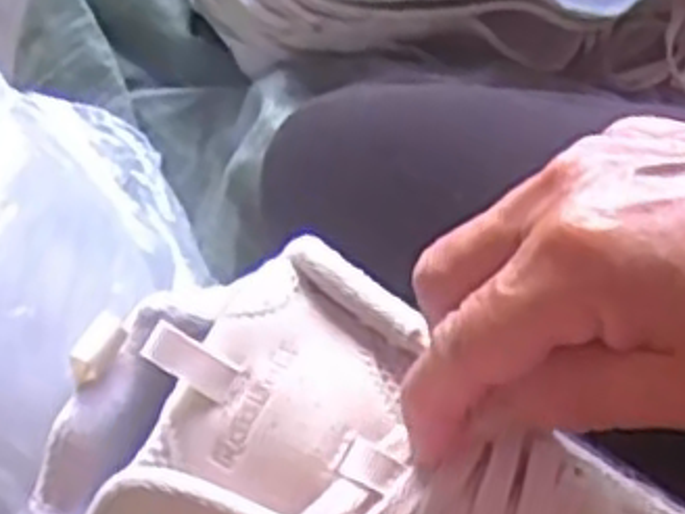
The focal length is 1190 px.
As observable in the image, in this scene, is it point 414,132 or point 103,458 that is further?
point 414,132

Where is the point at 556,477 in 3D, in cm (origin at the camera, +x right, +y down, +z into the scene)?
(5.6, 5.8, 31.1)

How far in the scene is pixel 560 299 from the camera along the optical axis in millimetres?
261

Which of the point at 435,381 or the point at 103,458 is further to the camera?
the point at 103,458

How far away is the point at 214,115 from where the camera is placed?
81.8 cm

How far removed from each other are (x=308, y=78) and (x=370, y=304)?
18.93 inches

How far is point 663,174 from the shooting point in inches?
10.40

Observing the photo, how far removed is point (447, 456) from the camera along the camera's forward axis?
0.991 feet

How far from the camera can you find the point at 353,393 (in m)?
0.319

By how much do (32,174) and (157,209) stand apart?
136mm

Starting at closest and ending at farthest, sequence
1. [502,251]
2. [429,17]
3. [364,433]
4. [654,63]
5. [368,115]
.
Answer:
[502,251], [364,433], [368,115], [429,17], [654,63]

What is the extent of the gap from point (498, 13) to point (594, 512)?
45.3 cm

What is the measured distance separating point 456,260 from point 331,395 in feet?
0.184

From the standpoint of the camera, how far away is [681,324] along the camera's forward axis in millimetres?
254

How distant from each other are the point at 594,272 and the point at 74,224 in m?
0.378

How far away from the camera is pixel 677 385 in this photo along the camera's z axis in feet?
0.869

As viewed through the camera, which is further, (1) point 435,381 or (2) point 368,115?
(2) point 368,115

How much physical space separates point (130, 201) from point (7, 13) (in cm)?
27.5

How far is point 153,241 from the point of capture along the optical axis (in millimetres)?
694

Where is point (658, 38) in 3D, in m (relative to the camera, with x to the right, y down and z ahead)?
(0.213, -0.147, 0.783)

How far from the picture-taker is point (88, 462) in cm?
34.9

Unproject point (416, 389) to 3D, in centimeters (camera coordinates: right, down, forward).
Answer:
(1.8, 3.2, 28.6)

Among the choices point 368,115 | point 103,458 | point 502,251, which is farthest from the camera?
point 368,115
